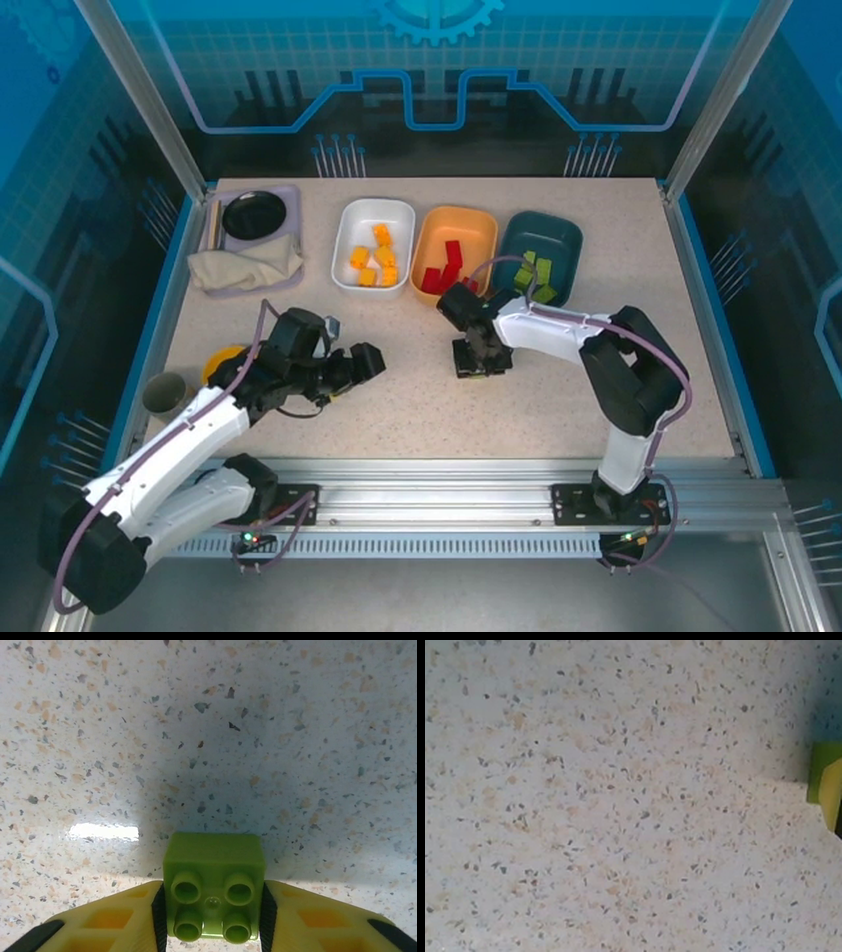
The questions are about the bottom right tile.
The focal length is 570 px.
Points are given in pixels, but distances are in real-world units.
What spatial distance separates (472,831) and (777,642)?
0.164 meters

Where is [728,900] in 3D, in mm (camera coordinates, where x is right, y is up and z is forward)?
(45, -50, 268)

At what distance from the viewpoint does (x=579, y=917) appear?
0.221 m

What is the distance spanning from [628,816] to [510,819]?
4.9 cm

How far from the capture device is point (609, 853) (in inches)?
8.87

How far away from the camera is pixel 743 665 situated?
0.256 metres

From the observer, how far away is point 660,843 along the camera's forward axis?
0.240 meters

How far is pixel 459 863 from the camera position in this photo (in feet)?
0.626

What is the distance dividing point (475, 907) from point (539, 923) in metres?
0.026

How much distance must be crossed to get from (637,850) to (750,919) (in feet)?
0.272

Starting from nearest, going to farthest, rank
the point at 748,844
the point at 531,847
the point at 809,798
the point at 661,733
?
the point at 531,847
the point at 661,733
the point at 748,844
the point at 809,798

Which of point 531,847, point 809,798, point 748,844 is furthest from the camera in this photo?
point 809,798

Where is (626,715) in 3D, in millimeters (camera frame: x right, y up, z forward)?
(-2, 30, 223)

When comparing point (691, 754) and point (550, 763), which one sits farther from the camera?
point (691, 754)

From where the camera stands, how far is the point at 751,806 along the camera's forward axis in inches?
10.64

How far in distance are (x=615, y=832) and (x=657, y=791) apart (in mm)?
26

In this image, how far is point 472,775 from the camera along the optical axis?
7.51 inches

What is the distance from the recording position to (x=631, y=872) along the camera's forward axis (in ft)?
0.764

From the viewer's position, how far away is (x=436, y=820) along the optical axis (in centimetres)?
18.5

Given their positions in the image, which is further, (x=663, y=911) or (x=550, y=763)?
(x=663, y=911)

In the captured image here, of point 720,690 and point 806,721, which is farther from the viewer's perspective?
point 806,721

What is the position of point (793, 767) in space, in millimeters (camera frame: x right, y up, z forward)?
(80, 14, 284)

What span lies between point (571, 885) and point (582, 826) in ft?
0.075
